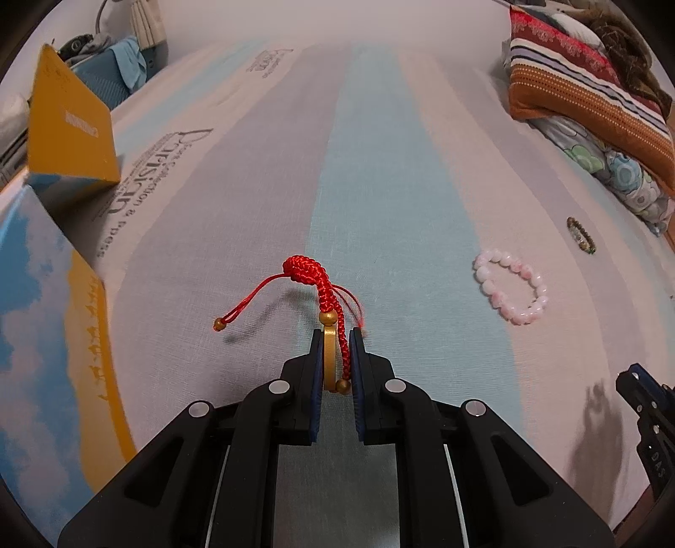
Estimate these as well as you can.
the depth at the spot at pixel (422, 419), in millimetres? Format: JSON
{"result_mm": 60}
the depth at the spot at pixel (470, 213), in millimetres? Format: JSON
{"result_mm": 227}
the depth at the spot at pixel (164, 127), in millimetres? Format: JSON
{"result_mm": 333}
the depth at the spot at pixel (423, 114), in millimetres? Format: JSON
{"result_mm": 381}
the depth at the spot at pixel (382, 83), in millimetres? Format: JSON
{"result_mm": 465}
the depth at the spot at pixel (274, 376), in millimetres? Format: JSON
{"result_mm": 134}
